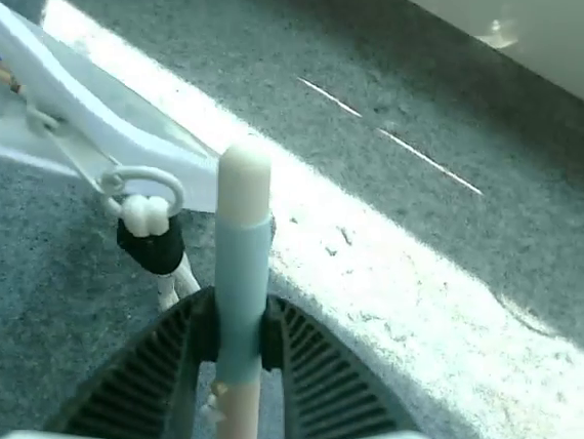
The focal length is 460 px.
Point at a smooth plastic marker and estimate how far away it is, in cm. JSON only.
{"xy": [243, 218], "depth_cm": 10.8}
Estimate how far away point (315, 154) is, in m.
0.336
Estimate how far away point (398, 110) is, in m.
0.363
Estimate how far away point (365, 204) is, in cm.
32.3
